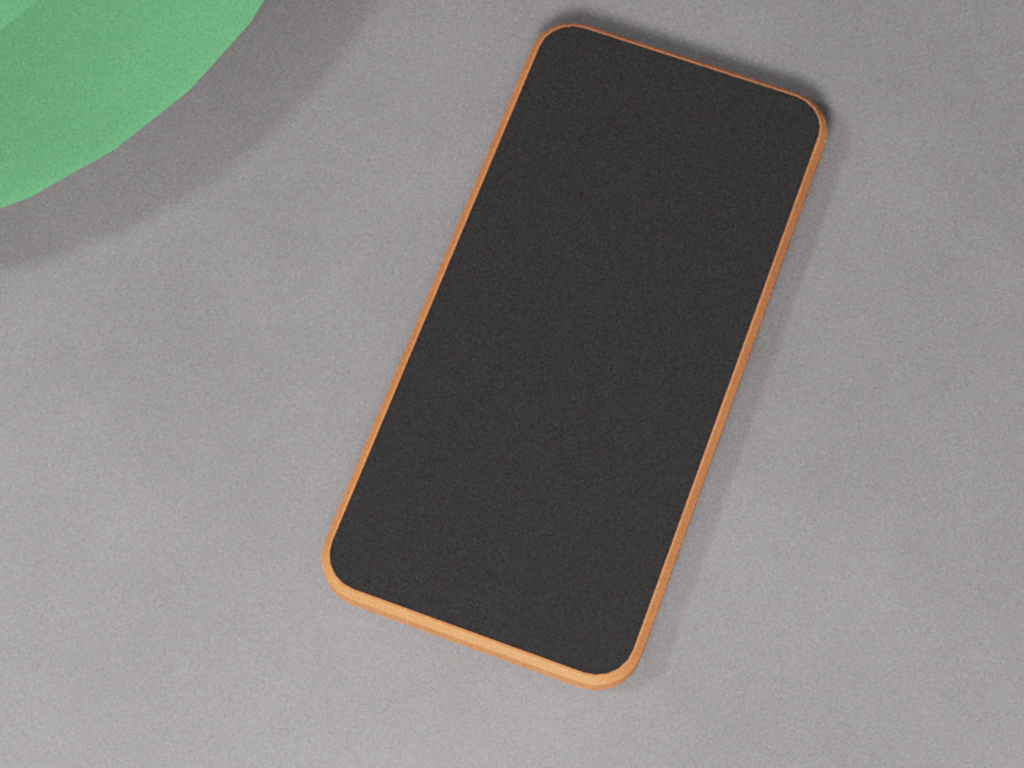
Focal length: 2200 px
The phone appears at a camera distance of 20.1 inches.
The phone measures 3.0 inches across.
